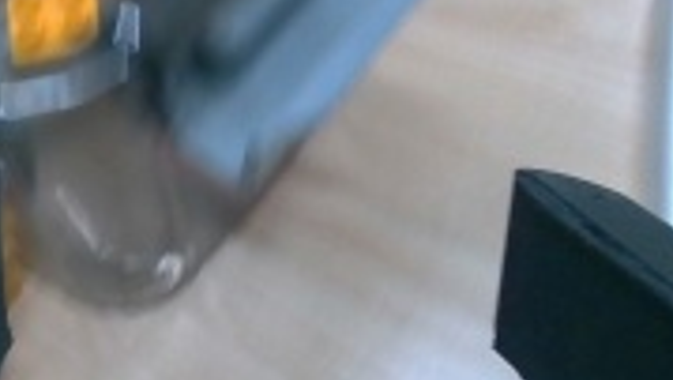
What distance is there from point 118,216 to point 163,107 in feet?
0.17

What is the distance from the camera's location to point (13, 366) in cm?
22.1

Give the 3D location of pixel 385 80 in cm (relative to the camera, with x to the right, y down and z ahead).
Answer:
(1.5, -3.6, 27.3)

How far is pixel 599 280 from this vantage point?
0.09m

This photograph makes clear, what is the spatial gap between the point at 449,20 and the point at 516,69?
0.03m

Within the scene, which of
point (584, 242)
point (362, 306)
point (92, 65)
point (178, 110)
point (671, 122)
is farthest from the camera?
point (671, 122)

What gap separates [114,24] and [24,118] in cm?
2.0

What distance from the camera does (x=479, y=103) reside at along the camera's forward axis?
268 millimetres

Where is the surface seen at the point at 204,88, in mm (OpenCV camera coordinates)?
(-23, -18, 142)

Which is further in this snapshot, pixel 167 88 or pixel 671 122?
pixel 671 122

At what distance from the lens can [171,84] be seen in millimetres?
128

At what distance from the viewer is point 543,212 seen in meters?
0.10

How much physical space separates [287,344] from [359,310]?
2.2 centimetres

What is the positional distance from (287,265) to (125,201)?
7.9cm

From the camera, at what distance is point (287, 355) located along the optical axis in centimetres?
22.6

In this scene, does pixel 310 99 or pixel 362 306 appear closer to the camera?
pixel 310 99

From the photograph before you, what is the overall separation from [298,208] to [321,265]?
20 millimetres

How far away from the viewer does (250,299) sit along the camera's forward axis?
23.4cm

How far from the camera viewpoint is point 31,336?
0.23 metres

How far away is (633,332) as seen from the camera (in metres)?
0.08

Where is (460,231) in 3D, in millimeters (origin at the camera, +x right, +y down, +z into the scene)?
(34, 12, 246)

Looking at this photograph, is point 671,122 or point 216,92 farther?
point 671,122

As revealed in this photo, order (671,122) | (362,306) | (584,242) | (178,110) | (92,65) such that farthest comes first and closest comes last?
1. (671,122)
2. (362,306)
3. (178,110)
4. (92,65)
5. (584,242)
